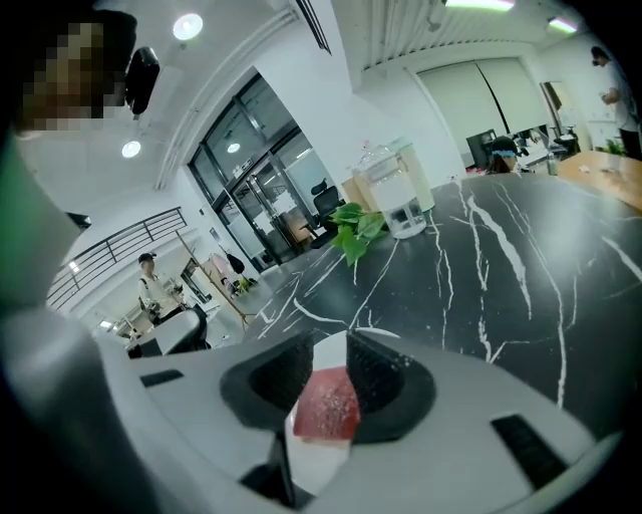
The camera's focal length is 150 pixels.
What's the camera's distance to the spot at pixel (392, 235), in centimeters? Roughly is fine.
33 cm

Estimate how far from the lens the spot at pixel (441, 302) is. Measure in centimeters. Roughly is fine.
13 cm

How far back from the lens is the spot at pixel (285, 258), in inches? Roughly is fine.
172 in

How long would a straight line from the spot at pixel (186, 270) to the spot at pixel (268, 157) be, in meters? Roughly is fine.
4.98 m

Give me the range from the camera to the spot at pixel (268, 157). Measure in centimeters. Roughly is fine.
304 cm

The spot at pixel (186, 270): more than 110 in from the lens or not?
yes

